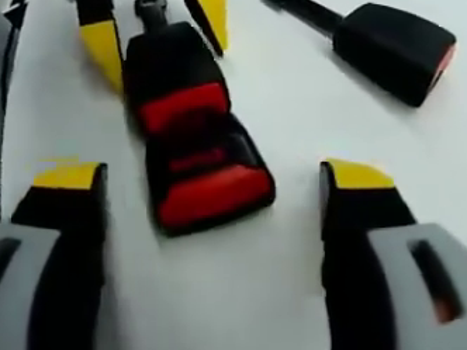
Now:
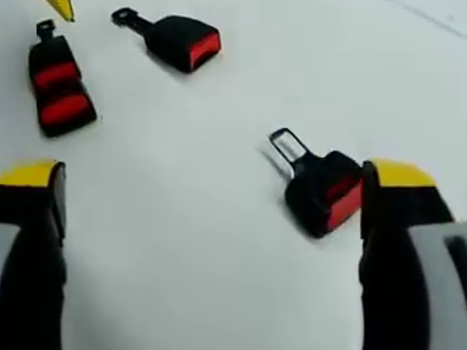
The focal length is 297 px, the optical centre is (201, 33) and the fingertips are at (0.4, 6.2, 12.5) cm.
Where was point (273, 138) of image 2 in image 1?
out of view
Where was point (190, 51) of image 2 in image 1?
[433, 71]
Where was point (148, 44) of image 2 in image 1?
[337, 47]
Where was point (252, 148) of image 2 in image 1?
out of view
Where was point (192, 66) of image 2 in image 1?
[424, 95]
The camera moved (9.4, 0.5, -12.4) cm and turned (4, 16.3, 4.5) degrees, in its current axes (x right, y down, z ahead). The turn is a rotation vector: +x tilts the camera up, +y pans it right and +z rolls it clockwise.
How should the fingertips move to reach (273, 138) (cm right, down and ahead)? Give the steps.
Same point in image 1: out of view, so can't triangulate
Estimated depth ≈ 21.0 cm
Right of the camera ≈ 5.4 cm
Down from the camera ≈ 7.9 cm
Offset = (right, down, depth) - fingertips = (5.4, 7.9, 21.0) - (0.4, 6.2, 12.5) = (5.0, 1.7, 8.5) cm
Is that point where the fingertips would close? no
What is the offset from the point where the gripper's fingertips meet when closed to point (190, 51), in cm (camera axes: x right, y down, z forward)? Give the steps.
Same point in image 1: (433, 71)
Lens distortion: too large to triangulate
Estimated depth ≈ 27.3 cm
Right of the camera = (x - centre x) · depth / focal length = (190 - 201) · 27.3 / 297 = -1.0 cm
Down from the camera = (y - centre y) · depth / focal length = (51 - 33) · 27.3 / 297 = 1.7 cm
Offset = (right, down, depth) - fingertips = (-1.0, 1.7, 27.3) - (0.4, 6.2, 12.5) = (-1.4, -4.5, 14.8) cm
Is that point where the fingertips would close? no
